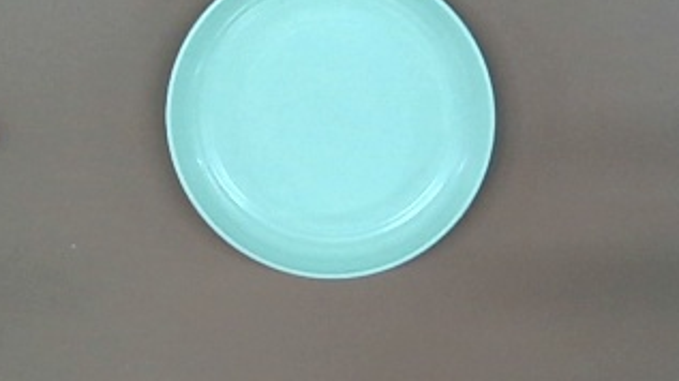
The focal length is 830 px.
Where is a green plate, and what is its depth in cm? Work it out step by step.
Location: (333, 116)
Opposite edges: (166, 117), (495, 117)
Apparent size = 495 − 166 = 329 px
Physical size ≈ 19.9 cm
Depth = focal length × physical size ÷ apparent size = 830 × 19.9 ÷ 329 = 50.2 cm
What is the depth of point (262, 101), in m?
0.52
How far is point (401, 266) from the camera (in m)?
0.55
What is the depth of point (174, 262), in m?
0.55
